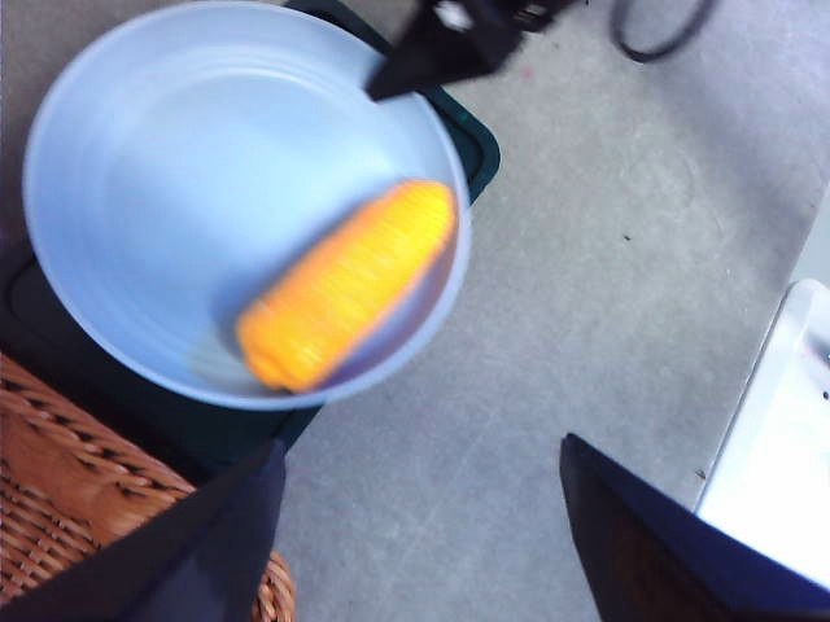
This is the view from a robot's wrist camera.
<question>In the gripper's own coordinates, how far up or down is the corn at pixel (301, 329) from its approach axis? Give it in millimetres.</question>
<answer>down: 31</answer>
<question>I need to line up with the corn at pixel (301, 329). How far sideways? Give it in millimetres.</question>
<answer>left: 58</answer>
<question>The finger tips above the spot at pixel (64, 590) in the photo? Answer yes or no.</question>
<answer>Yes</answer>
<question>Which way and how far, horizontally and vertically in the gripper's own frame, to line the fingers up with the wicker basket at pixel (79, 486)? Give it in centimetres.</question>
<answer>left: 13.8, then down: 7.7</answer>
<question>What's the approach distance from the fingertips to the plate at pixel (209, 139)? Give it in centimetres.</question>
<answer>22.2</answer>
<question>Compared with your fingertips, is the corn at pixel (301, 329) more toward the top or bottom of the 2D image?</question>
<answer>Top</answer>
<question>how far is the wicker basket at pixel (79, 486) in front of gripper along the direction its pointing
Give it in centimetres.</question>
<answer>9.1</answer>
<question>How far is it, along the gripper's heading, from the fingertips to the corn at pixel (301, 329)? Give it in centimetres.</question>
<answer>14.4</answer>
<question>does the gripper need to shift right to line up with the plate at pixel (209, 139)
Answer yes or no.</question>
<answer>No</answer>
